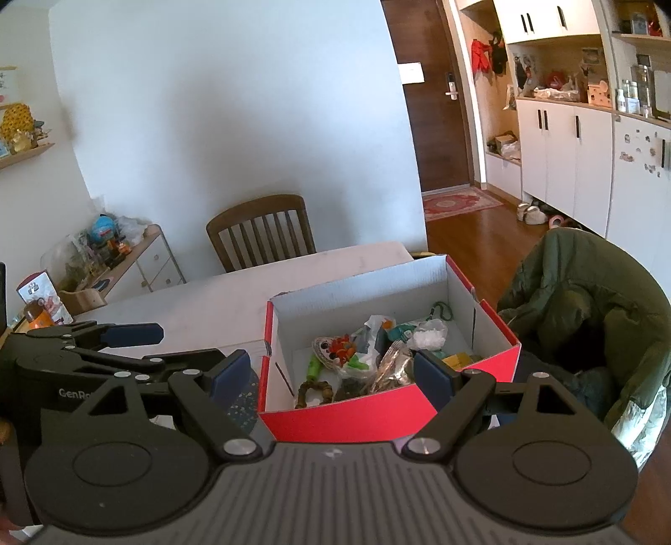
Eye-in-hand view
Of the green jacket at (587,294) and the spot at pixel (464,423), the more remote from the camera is the green jacket at (587,294).
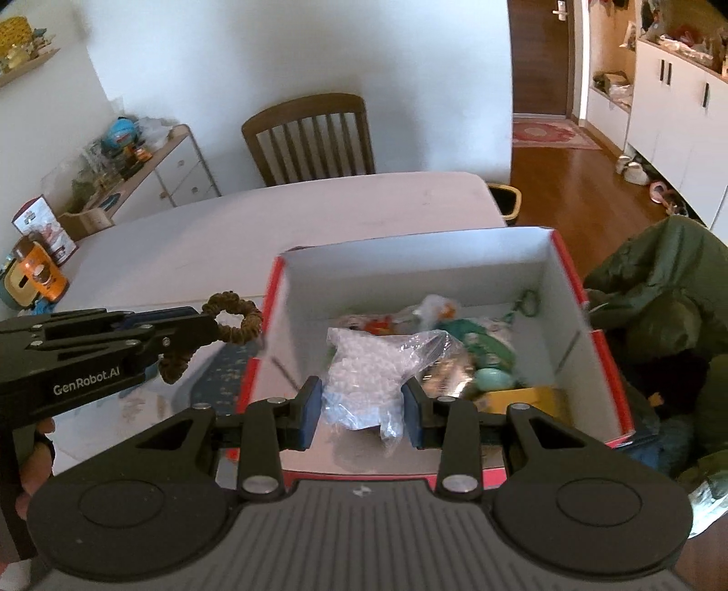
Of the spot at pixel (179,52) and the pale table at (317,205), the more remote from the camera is the spot at pixel (179,52).
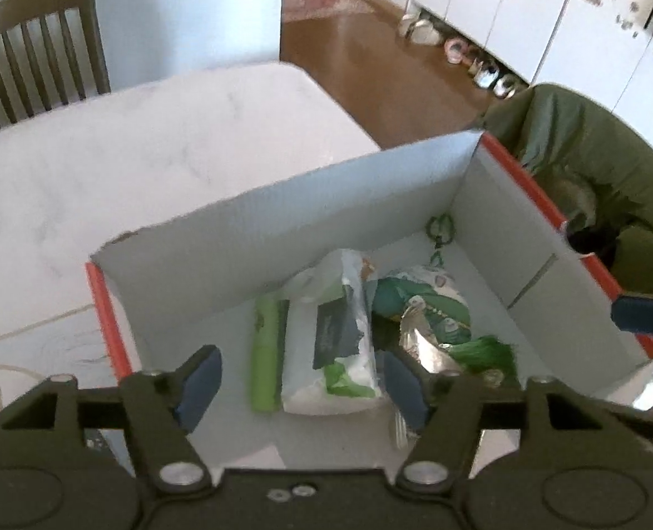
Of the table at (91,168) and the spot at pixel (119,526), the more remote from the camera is the table at (91,168).
